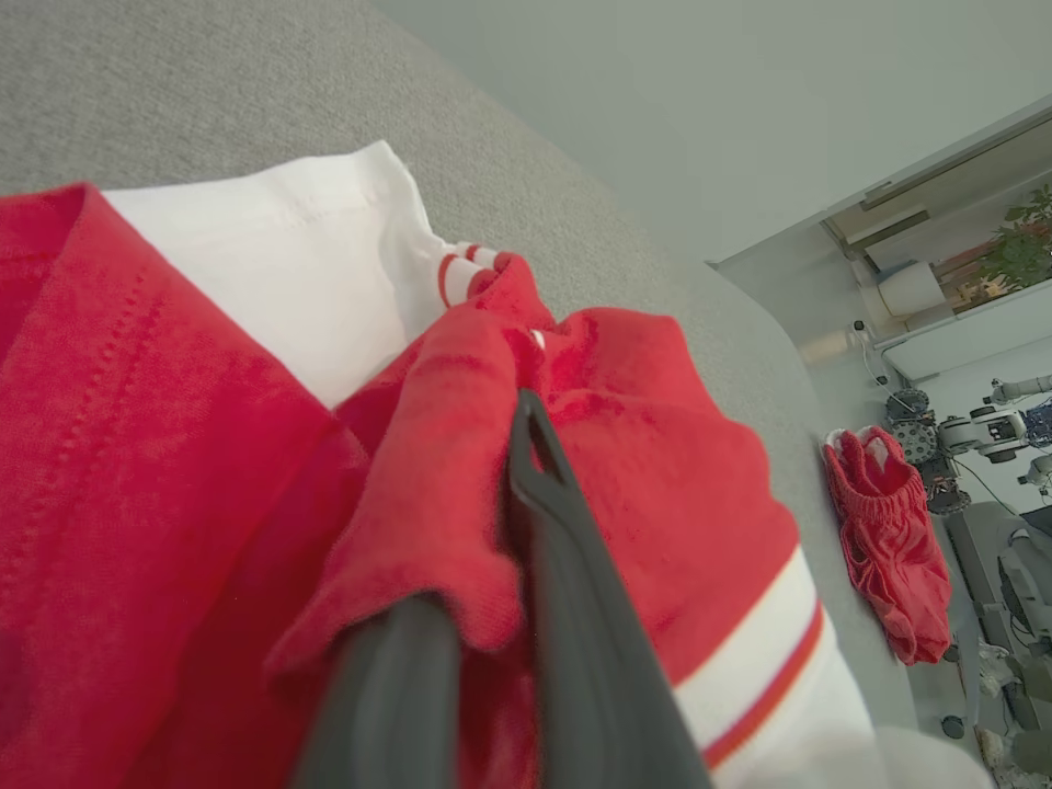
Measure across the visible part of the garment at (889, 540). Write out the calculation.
True size ~ 17.8 cm
Edge pixels: (858, 434), (924, 660)
Size in pixels = sqrt((924 - 858)**2 + (660 - 434)**2) = 235 px
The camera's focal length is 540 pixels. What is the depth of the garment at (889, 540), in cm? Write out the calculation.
Distance from the camera = focal length * true size / size in pixels = 540 * 17.8 / 235 = 40.9 cm
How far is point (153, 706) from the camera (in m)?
0.078
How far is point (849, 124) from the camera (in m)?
0.638
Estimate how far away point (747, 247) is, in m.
0.834
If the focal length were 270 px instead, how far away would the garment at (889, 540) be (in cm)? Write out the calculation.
Distance from the camera = focal length * true size / size in pixels = 270 * 17.8 / 235 = 20.5 cm
